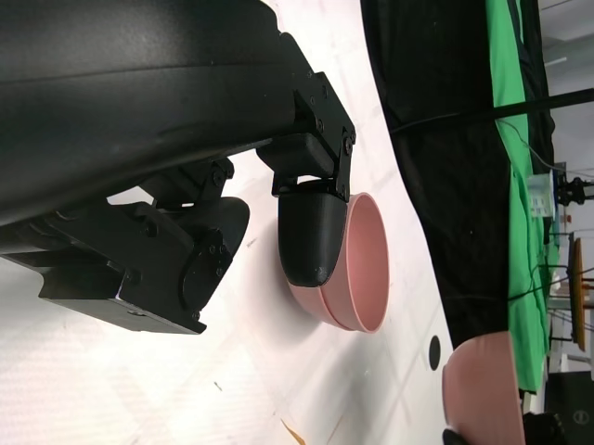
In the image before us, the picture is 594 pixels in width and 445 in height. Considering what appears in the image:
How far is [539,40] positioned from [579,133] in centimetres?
73.0

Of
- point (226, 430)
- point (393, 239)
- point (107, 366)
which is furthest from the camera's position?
point (393, 239)

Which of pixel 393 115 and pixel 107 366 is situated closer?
pixel 107 366

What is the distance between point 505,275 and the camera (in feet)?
3.10

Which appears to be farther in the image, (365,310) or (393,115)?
(393,115)

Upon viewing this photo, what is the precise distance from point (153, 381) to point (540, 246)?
1201 mm

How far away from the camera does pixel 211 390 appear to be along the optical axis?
0.26 meters

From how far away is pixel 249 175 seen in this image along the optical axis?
1.012 ft

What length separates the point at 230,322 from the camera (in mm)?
282

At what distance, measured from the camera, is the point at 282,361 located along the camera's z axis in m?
0.33

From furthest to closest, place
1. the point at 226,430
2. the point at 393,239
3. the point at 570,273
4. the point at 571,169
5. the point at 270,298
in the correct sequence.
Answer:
the point at 571,169, the point at 570,273, the point at 393,239, the point at 270,298, the point at 226,430

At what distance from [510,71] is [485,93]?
3.34 inches

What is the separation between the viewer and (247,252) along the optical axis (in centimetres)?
30.0

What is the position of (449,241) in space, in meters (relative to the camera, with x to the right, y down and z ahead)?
(0.397, 0.051, 0.986)

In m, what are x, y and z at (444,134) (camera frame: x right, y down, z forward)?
(0.348, -0.215, 0.898)

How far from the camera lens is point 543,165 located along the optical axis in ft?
3.46

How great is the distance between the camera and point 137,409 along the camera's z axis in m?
0.22

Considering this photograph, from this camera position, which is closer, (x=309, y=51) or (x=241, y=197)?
(x=241, y=197)

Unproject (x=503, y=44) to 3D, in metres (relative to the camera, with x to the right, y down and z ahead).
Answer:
(0.453, -0.400, 0.819)

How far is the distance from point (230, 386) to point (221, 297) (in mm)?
68

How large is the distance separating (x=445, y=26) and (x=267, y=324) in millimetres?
804

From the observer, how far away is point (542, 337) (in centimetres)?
112.2

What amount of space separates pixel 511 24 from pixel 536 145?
1.328 feet
